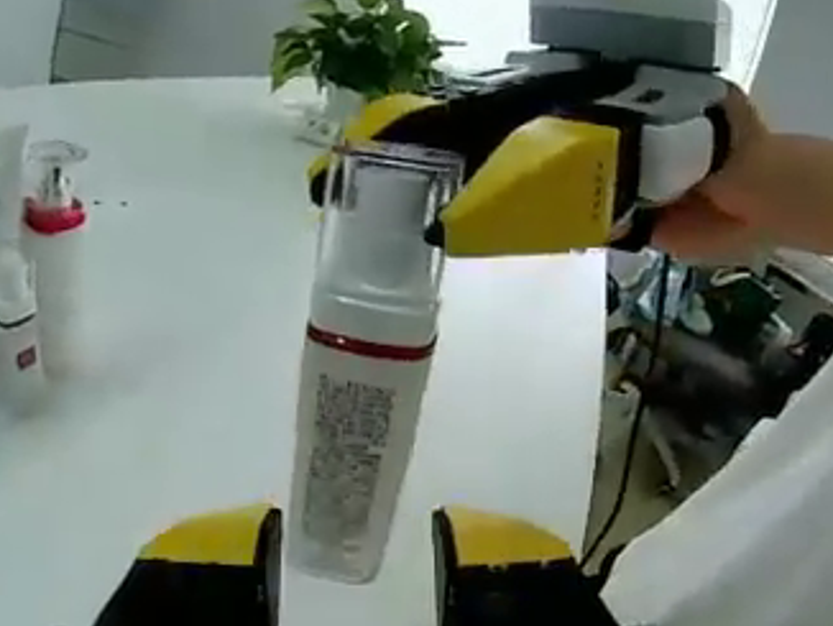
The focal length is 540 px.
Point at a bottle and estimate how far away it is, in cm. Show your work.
Position in the image: (371, 315)
Opposite edges: (304, 352), (428, 371)
Span in pixels = sqrt((428 - 304)**2 + (371 - 352)**2) = 125 px
Actual span ~ 2.7 cm
Depth = focal length * actual span / span in pixels = 540 * 2.7 / 125 = 11.7 cm
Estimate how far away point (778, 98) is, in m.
1.732
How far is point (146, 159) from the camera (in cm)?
76.8
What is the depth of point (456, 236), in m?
0.101
